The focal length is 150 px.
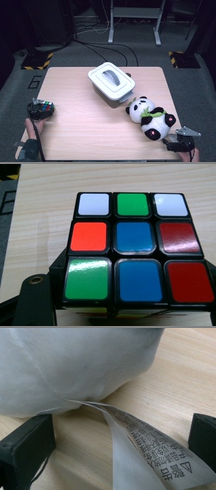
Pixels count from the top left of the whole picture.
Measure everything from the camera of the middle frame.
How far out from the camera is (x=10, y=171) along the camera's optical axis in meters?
1.084

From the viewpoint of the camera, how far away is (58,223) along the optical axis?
0.140 metres

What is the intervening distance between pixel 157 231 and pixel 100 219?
28 mm

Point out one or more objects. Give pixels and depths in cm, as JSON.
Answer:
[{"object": "cube", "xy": [135, 248], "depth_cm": 6.5}]

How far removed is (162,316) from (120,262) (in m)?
0.065

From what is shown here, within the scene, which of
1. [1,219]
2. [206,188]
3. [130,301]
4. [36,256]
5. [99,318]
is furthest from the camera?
[1,219]

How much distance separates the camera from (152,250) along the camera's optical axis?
6.4cm

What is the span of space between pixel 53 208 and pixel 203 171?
0.174 m

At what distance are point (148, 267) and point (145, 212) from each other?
2.8 cm

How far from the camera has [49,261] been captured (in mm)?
123

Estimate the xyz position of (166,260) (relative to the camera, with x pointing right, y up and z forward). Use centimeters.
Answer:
(2.6, -0.7, 6.5)

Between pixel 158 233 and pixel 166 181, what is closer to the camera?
pixel 158 233

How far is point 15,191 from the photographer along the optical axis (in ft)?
3.472

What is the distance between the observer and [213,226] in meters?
0.131

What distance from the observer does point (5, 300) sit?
110mm

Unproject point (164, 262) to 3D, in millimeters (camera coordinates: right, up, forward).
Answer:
(26, -8, 66)

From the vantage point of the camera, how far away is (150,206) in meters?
0.076

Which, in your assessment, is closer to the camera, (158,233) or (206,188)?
(158,233)
